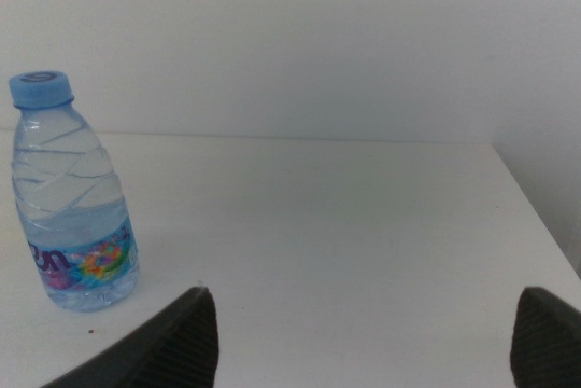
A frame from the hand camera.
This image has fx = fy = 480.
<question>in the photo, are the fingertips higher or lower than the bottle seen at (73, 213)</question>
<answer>lower</answer>
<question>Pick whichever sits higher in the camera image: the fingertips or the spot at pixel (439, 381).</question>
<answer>the fingertips</answer>
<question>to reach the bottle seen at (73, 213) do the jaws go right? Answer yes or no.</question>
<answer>no</answer>
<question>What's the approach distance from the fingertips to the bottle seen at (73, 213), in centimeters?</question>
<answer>~18.7 centimeters</answer>
